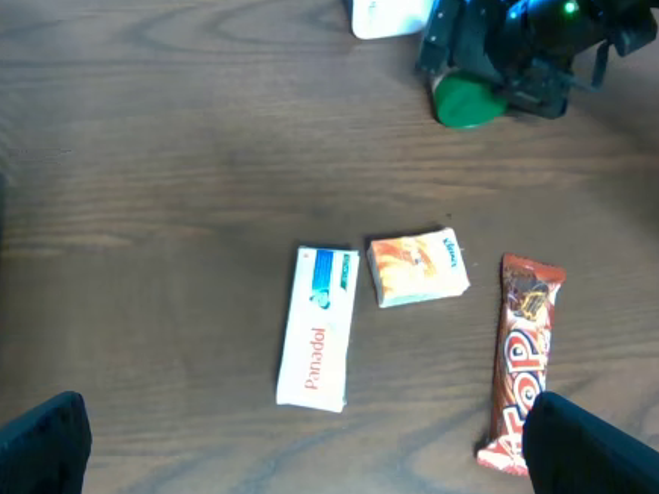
Pixel (535,312) is at a depth of 408 mm.
Pixel (490,441) has a depth from the camera of 383 mm.
The direct distance between pixel (385,97) and pixel (181,191) works out to 226 mm.
The distance separating pixel (452,441) and pixel (490,441) is roughly 29 mm.
Relative to the camera, pixel (240,261) sits at a depth of 427 mm.
Of the two, pixel (452,441) and pixel (385,97), the one nearest the camera is pixel (452,441).
Seen from the camera, pixel (43,306) lies at a depth of 399 mm.
